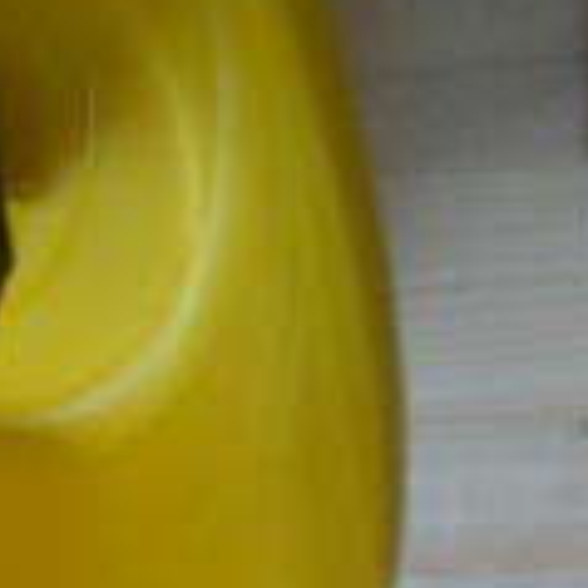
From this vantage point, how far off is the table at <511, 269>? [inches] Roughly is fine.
3 inches
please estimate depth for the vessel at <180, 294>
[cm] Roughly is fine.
9 centimetres
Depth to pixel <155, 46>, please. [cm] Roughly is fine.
8 centimetres
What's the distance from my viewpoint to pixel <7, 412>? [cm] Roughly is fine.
11 centimetres
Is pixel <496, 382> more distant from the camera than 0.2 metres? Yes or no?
No
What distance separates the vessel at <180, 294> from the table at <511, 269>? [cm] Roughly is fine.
5 centimetres
